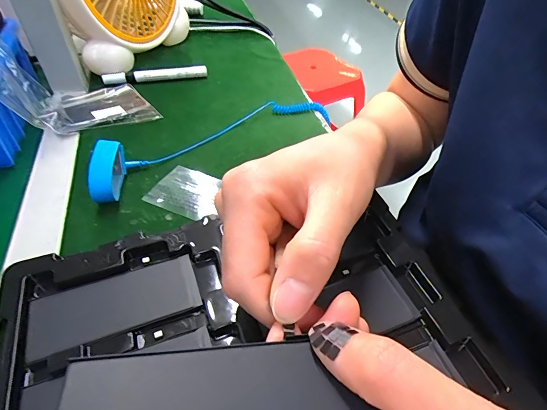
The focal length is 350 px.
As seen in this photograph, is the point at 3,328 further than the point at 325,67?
No

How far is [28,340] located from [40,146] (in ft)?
0.819

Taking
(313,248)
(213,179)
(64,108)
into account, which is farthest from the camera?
(64,108)

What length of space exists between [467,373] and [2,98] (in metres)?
0.450

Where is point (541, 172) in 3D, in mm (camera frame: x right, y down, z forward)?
(139, -17, 175)

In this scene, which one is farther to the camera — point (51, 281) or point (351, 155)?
point (51, 281)

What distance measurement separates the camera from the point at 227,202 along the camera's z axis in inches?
6.05

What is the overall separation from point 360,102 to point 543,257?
1176mm

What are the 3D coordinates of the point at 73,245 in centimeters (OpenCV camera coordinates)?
(-17.2, 3.5, 31.7)

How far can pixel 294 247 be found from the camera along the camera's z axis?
0.458 ft

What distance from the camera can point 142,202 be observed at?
0.354m

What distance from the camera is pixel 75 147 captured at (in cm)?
41.7

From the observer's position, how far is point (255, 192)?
15.1 centimetres

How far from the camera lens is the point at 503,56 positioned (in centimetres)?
18.9

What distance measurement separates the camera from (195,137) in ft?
1.417

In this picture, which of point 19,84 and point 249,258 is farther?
point 19,84

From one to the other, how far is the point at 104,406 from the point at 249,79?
507 mm

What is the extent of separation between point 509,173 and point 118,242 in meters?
0.256

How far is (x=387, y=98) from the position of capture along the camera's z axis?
0.368 meters

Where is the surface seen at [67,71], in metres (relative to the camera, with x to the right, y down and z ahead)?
(-0.270, -0.176, 0.481)

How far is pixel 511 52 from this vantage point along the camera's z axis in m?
0.185

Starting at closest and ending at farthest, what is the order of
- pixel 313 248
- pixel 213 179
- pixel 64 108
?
pixel 313 248 → pixel 213 179 → pixel 64 108

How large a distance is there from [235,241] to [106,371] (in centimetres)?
6.1
